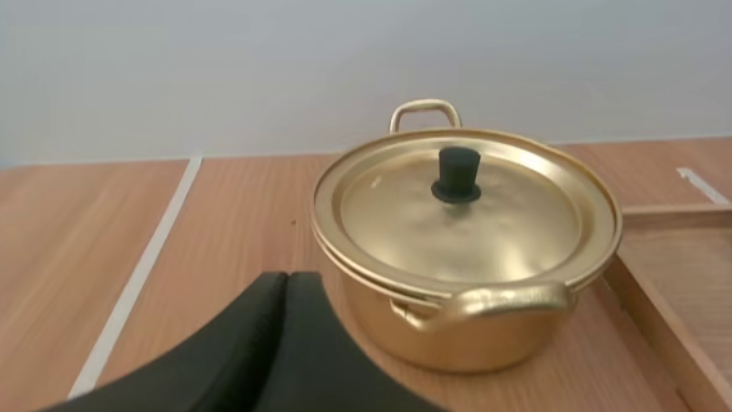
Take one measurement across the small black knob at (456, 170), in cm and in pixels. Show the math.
Physical size ≈ 3.1 cm
Edges: (456, 146), (456, 202)
Size in the image = 202 - 146 = 56 px
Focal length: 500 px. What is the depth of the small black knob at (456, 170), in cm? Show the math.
Depth = focal length * physical size / size in the image = 500 * 3.1 / 56 = 27.7 cm
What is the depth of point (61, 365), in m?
0.28
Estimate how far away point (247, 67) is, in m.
0.46
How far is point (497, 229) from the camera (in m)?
0.26
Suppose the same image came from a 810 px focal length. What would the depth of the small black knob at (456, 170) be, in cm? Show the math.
Depth = focal length * physical size / size in the image = 810 * 3.1 / 56 = 44.8 cm
